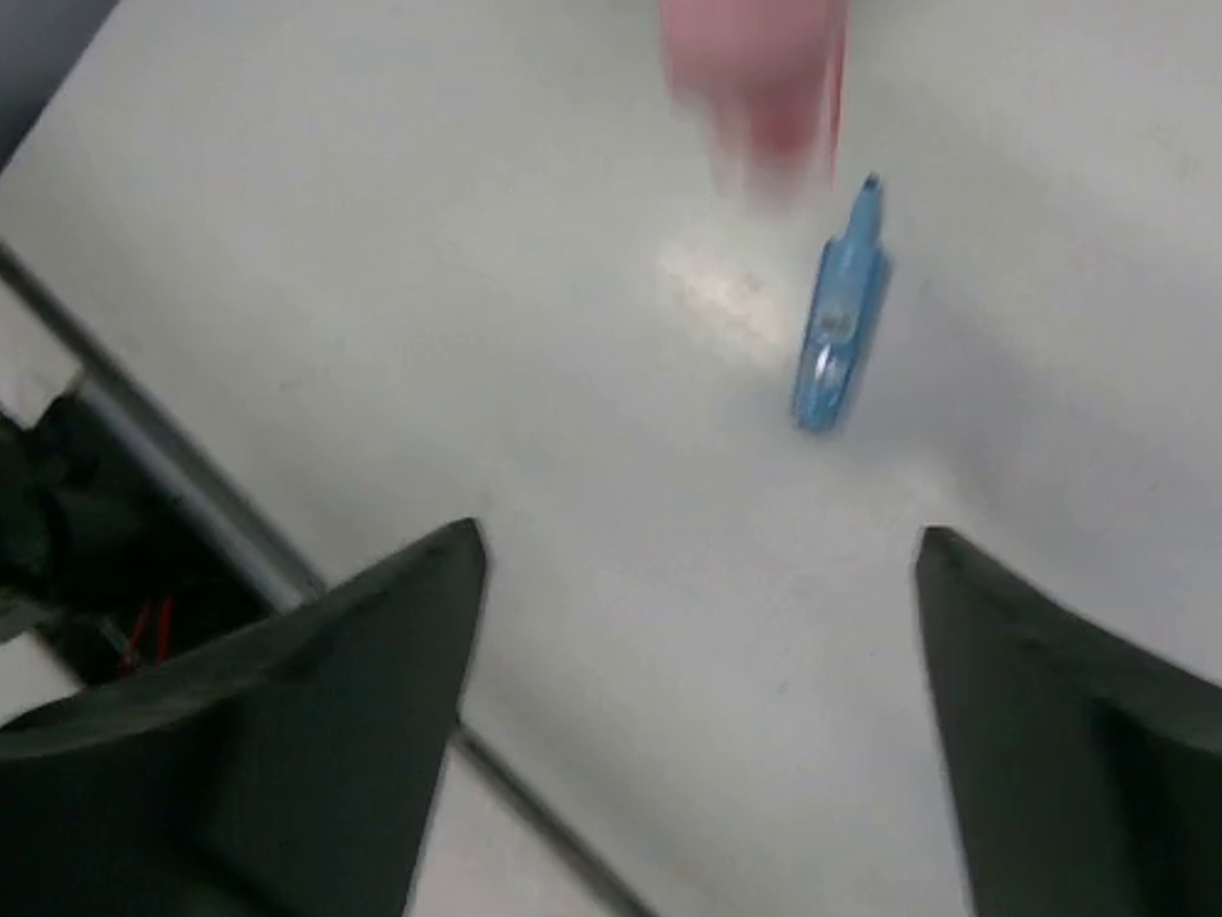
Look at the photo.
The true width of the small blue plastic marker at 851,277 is 0.028 m.
